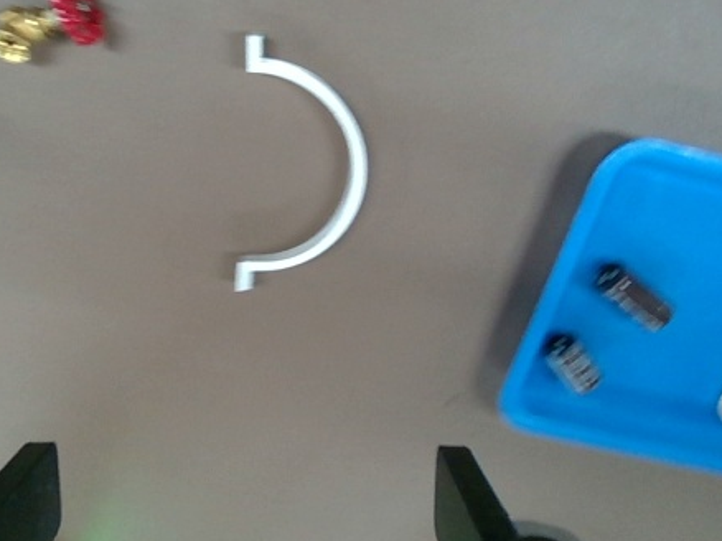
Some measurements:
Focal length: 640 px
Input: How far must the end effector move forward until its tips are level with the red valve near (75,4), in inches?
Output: Something like 11.1 in.
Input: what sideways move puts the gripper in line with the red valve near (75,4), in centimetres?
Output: That's 13.3 cm left.
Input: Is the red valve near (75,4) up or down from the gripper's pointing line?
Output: Shift up.
